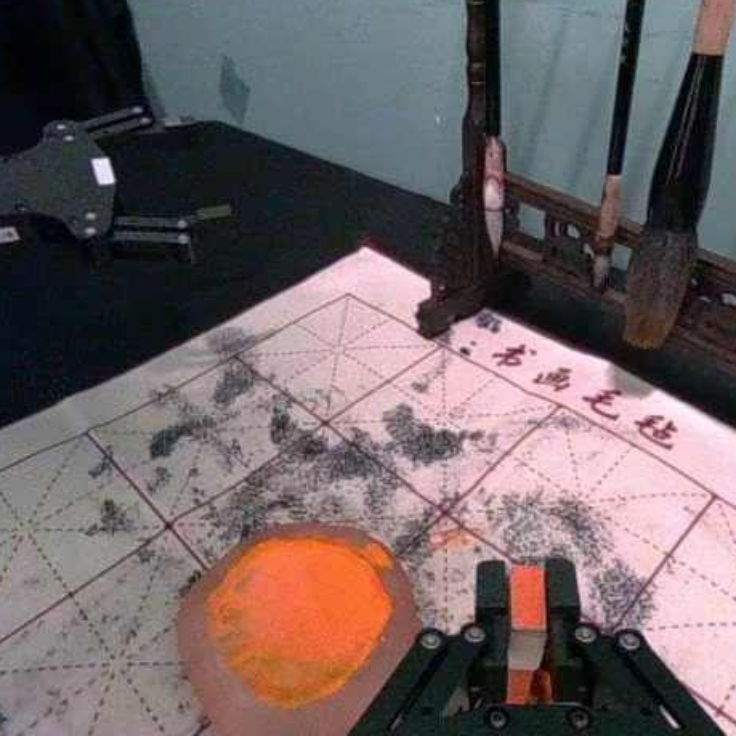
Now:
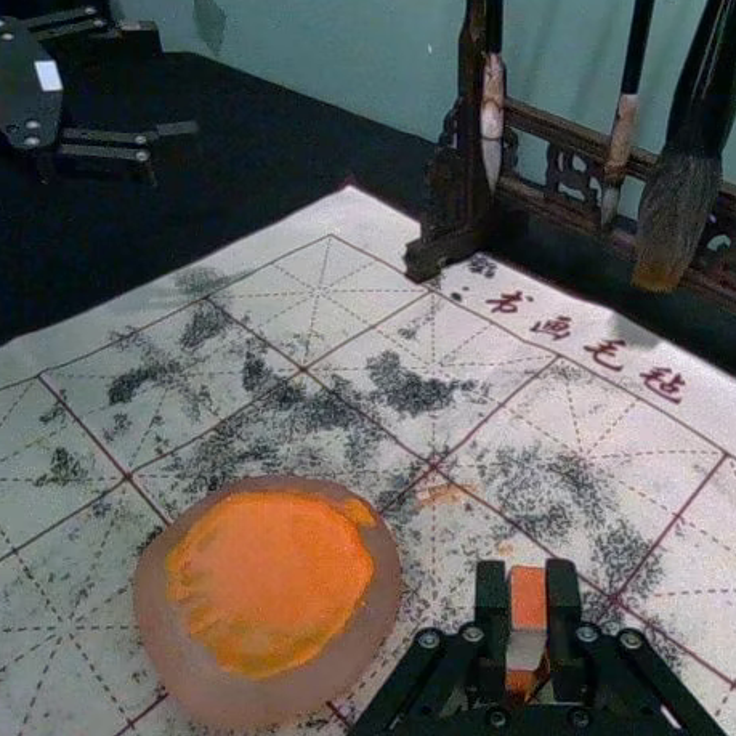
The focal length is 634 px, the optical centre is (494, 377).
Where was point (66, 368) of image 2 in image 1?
[111, 425]
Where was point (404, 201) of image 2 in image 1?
[416, 261]
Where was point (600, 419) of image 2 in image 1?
[597, 465]
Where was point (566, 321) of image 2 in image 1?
[567, 373]
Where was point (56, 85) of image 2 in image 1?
[110, 179]
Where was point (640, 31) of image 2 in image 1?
[620, 123]
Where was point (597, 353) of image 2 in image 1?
[595, 403]
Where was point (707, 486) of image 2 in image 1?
[697, 527]
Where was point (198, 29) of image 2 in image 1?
[223, 100]
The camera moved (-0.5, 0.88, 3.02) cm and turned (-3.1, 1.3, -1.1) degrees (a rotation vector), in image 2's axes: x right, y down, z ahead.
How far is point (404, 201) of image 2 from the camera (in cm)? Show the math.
In image 1: (416, 261)
Lens distortion: small
Corrected for the turn = (416, 261) rotated by (3.1, -1.3, 1.1) degrees = (403, 223)
Parallax in y = 223 − 201 = 22 px
Pixels from centre = 223 − 377 = -154 px
Depth = (focal length × move down − pixels from centre × move ahead) ÷ parallax = (634 × 0.88 − (-154) × 3.02) ÷ 22 = (557.92 − (-465.08)) ÷ 22 = 1023 ÷ 22 = 46.5 cm
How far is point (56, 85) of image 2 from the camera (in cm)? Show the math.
In image 1: (110, 179)
Lens distortion: small
Corrected for the turn = (110, 179) rotated by (3.1, -1.3, 1.1) degrees = (87, 130)
Parallax in y = 130 − 85 = 45 px
Pixels from centre = 130 − 377 = -247 px
Depth = (focal length × move down − pixels from centre × move ahead) ÷ parallax = (634 × 0.88 − (-247) × 3.02) ÷ 45 = (557.92 − (-745.94)) ÷ 45 = 1303.86 ÷ 45 = 29.0 cm
